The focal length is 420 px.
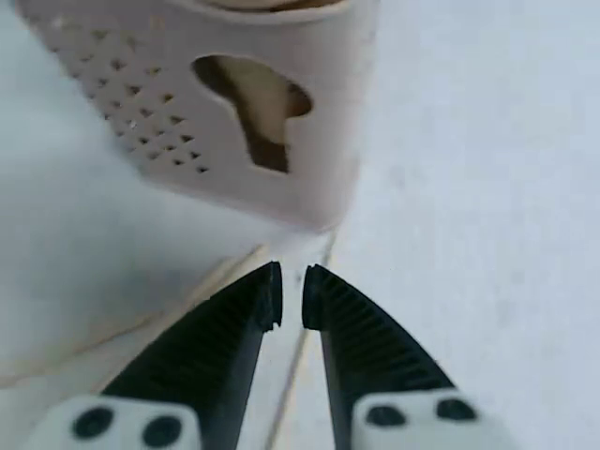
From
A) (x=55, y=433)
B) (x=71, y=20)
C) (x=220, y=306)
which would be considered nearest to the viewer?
(x=55, y=433)

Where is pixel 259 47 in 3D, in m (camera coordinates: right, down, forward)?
(-0.015, -0.055, 0.132)

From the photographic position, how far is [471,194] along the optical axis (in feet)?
0.92

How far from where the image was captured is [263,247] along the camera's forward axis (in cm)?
26.0

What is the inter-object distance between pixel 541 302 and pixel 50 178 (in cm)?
31.8

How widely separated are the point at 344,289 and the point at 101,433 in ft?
0.25

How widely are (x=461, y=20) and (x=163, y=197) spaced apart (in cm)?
28.8

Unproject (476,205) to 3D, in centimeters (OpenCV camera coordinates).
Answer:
(11.0, -1.3, 27.6)

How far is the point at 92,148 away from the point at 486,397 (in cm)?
29.0

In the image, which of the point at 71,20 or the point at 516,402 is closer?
the point at 71,20

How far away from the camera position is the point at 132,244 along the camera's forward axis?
26.1 centimetres

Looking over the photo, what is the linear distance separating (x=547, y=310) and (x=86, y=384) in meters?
0.26

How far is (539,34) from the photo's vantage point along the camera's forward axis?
13.92 inches

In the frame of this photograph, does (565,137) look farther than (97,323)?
Yes

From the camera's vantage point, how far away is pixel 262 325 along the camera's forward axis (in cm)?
12.4

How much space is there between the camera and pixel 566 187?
0.28 metres

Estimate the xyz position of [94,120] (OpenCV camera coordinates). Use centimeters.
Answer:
(-15.3, -7.5, 30.4)

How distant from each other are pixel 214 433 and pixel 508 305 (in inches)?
8.40

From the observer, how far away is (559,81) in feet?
1.08

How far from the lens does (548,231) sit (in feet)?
0.88

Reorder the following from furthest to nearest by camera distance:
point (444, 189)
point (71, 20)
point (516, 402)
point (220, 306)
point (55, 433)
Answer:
1. point (444, 189)
2. point (516, 402)
3. point (71, 20)
4. point (220, 306)
5. point (55, 433)

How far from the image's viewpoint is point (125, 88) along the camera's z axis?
0.607 ft

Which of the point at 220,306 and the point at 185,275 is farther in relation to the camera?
the point at 185,275
